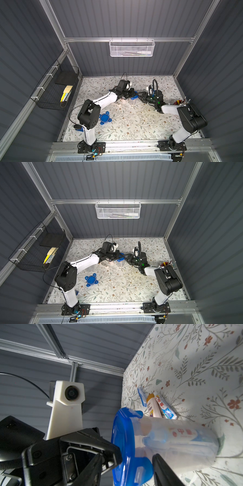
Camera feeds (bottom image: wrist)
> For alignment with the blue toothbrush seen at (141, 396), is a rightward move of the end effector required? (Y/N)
Y
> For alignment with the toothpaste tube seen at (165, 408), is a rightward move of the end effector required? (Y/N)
Y
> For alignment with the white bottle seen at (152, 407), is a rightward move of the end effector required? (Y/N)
Y
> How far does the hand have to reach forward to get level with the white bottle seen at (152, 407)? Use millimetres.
175mm
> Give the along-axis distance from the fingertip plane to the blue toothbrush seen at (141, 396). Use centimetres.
28.0cm
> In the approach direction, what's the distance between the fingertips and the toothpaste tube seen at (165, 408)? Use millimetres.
144mm
